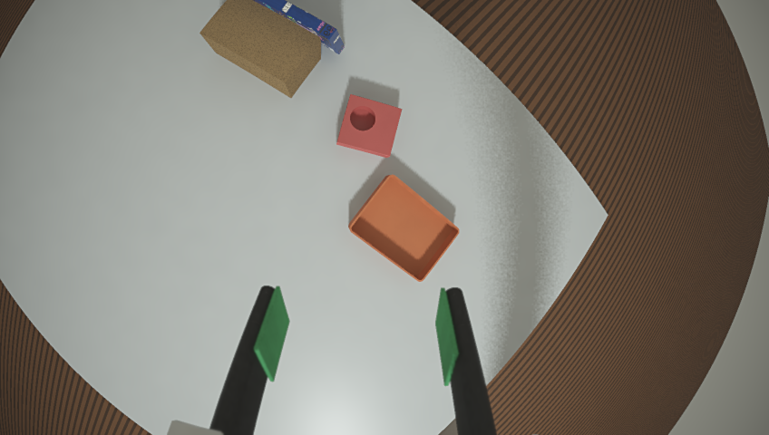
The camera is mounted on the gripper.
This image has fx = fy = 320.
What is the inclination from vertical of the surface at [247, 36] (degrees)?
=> 90 degrees
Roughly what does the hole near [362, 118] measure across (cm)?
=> 2.8 cm
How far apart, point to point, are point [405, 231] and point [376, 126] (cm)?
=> 12.7 cm
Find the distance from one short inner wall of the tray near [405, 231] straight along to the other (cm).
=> 10.5 cm
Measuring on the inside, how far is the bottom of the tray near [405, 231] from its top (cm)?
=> 1.7 cm
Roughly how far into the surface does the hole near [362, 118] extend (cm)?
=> 1.5 cm
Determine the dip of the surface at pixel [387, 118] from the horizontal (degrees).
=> 0 degrees
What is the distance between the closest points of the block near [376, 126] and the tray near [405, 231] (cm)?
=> 2.0 cm
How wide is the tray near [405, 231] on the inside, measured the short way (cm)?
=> 7.6 cm
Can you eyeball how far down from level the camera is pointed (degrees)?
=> 78 degrees
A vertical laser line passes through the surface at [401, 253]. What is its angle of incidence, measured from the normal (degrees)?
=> 0 degrees
